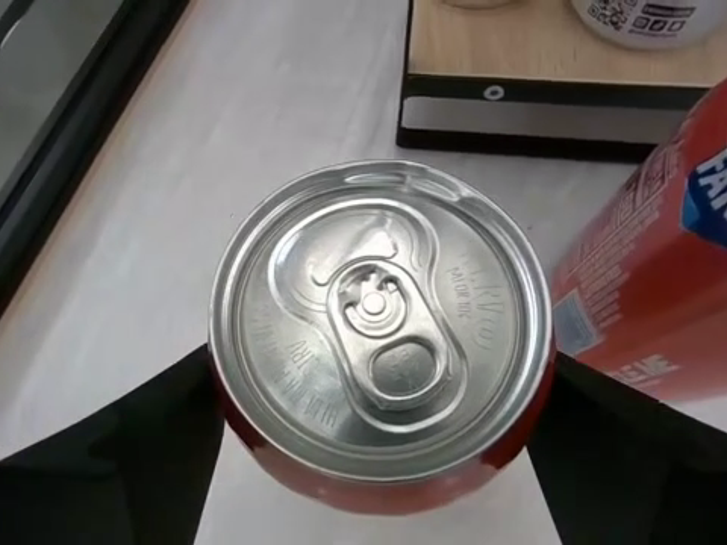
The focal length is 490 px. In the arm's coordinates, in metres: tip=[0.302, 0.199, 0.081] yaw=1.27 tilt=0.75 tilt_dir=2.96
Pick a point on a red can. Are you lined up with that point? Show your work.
Red can: at (383, 351)
Going straight down, the gripper lands at: (358, 363)
Offset right in the image ≈ 0.005 m
Offset up in the image ≈ -0.006 m, after correcting for the viewing angle (in raw pixels, the point is above the landing spot)
Image right, in the arm's axes = (cos(yaw), sin(yaw)) = (cos(1.27), sin(1.27)) = (0.296, 0.955)
Image up, in the arm's axes = (-sin(yaw), cos(yaw)) = (-0.955, 0.296)
Move = offset right × image right + offset up × image up = 0.005 × (0.296, 0.955) + (-0.006) × (-0.955, 0.296) = (0.007, 0.003) m
Goal = tip + move = (0.302, 0.199) + (0.007, 0.003) = (0.309, 0.202) m
Distance to move = √(0.007² + 0.003²) = 0.008 m
Lined up (within 0.02 m)? 0.008 < 0.02, so yes
